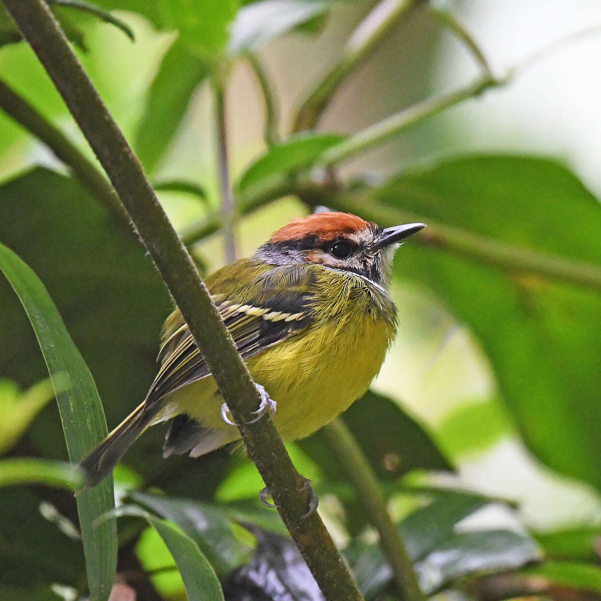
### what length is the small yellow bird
approximately 4.1 inches

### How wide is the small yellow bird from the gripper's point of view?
approximately 1.8 inches

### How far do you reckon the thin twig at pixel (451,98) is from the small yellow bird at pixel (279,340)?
approximately 3.9 inches

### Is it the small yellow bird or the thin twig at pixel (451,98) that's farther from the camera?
the thin twig

